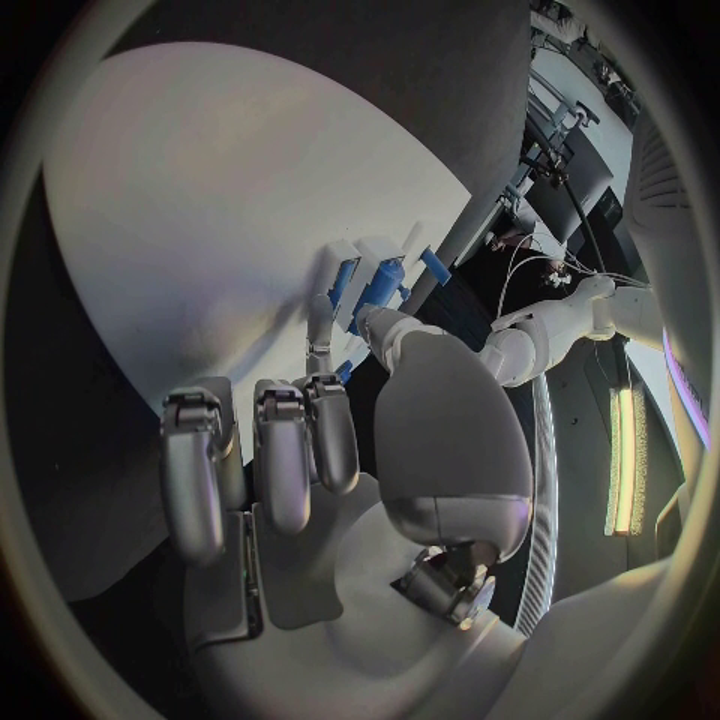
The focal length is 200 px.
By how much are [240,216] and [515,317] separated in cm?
43.1

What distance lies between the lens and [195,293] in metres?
0.062

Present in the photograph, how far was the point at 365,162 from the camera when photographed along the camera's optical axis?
7.9 cm

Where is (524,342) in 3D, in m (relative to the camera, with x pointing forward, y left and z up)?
(0.285, -0.302, 0.025)

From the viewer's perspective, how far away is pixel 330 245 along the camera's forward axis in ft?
0.345

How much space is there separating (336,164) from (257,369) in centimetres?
11.6

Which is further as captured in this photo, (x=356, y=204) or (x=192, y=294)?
(x=356, y=204)

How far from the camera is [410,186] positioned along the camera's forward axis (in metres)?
0.118

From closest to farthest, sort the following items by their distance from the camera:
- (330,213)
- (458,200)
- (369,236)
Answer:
(330,213) → (369,236) → (458,200)

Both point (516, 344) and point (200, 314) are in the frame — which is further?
point (516, 344)

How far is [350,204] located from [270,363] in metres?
0.105

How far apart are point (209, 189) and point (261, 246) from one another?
0.103 ft

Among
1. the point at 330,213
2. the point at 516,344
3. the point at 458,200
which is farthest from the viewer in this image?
the point at 516,344

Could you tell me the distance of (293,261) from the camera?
3.70 inches

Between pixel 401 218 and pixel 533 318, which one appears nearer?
pixel 401 218

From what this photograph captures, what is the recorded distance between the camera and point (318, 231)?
9.2cm

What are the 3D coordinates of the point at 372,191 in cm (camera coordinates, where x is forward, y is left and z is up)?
(9.8, -1.0, 7.5)

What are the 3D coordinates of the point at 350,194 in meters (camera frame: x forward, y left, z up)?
(0.089, 0.002, 0.067)

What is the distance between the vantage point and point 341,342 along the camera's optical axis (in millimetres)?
250

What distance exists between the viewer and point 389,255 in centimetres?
13.0

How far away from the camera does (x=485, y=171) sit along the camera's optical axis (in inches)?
8.64

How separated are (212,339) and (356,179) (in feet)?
0.307

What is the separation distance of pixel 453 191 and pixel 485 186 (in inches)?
7.67
